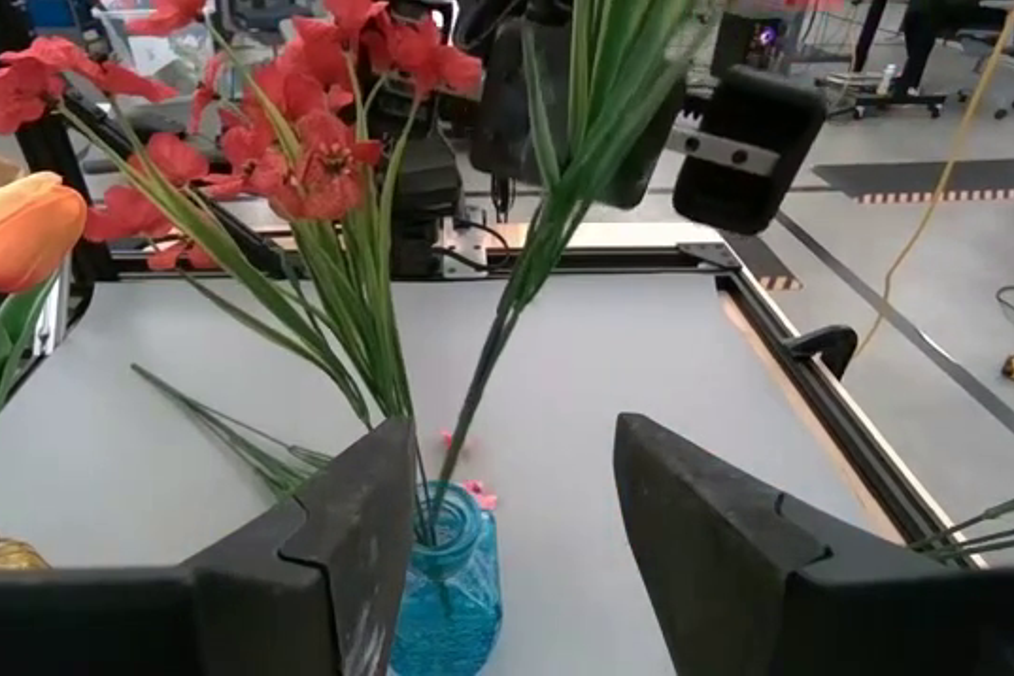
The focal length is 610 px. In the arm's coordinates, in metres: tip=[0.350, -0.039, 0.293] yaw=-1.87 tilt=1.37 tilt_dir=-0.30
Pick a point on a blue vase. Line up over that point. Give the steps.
Blue vase: pixel (450, 561)
Spot straight below the gripper: below the image
Offset right in the image ≈ -0.012 m
Offset up in the image ≈ 0.106 m
Image right, in the arm's axes = (cos(yaw), sin(yaw)) = (cos(-1.87), sin(-1.87)) = (-0.295, -0.956)
Image up, in the arm's axes = (-sin(yaw), cos(yaw)) = (0.956, -0.295)
Move = offset right × image right + offset up × image up = -0.012 × (-0.295, -0.956) + 0.106 × (0.956, -0.295) = (0.105, -0.020) m
New position = tip + move = (0.350, -0.039) + (0.105, -0.020) = (0.455, -0.059) m
Length of the move = √(0.105² + (-0.020)²) = 0.107 m
Lined up before moving (within 0.02 m)? 0.107 ≥ 0.02, so no
